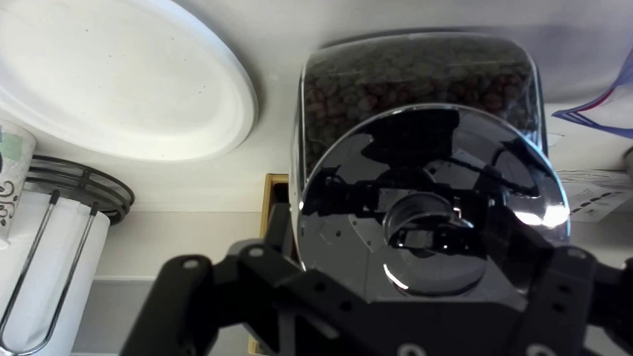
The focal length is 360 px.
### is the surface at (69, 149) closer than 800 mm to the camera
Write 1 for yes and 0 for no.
1

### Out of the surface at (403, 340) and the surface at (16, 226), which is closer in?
the surface at (403, 340)

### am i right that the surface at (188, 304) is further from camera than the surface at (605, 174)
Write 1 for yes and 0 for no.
0

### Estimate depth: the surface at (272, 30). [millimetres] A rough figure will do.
260 mm

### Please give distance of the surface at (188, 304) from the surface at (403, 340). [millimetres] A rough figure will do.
52 mm

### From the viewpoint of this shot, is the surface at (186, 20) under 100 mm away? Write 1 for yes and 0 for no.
0

